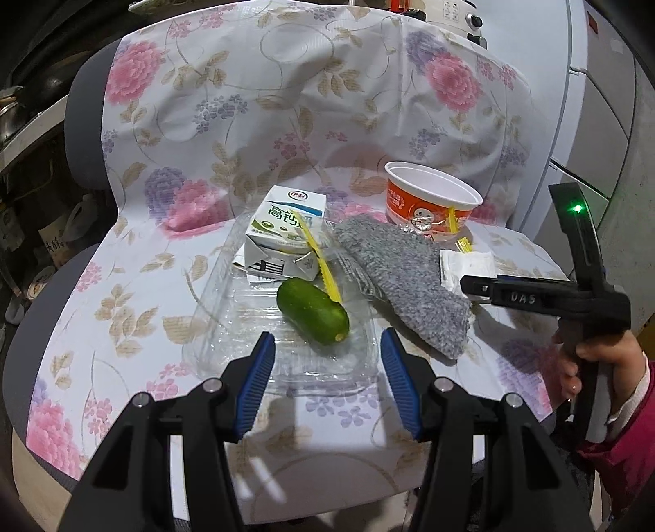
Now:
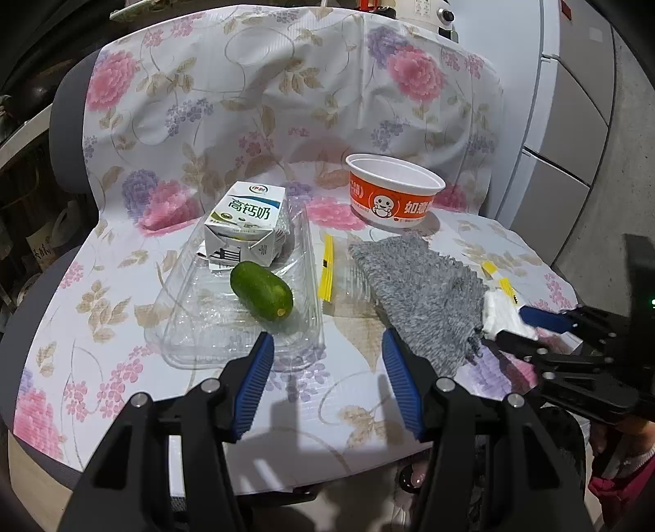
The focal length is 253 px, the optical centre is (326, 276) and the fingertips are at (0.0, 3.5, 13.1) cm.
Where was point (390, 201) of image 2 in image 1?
[430, 214]
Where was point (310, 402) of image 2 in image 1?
[362, 427]
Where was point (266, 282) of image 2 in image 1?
[323, 305]
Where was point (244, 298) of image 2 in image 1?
[294, 318]
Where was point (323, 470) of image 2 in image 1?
[372, 491]
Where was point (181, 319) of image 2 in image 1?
[220, 337]
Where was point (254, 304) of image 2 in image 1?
[308, 327]
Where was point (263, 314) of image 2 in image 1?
[318, 338]
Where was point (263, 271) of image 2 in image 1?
[317, 291]
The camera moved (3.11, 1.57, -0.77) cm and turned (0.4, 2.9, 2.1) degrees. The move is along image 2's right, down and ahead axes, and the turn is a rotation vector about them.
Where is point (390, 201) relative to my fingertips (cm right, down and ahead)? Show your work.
Same point in image 1: (430, 214)
Lens distortion: too large to triangulate
Estimated depth: about 29.7 cm
Right of the camera: about 7.9 cm
Down from the camera: about -9.3 cm
From the fingertips = (right, down, depth) - fingertips = (7.9, -9.3, 29.7) - (0.0, 3.5, 13.1) = (7.9, -12.8, 16.6) cm
Between the fingers? no
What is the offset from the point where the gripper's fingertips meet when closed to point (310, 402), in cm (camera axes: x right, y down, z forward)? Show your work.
Same point in image 1: (362, 427)
Lens distortion: too large to triangulate
Estimated depth: about 15.1 cm
Right of the camera: about -1.1 cm
Down from the camera: about 8.3 cm
From the fingertips = (right, down, depth) - fingertips = (-1.1, 8.3, 15.1) - (0.0, 3.5, 13.1) = (-1.1, 4.8, 2.0) cm
Between the fingers? no
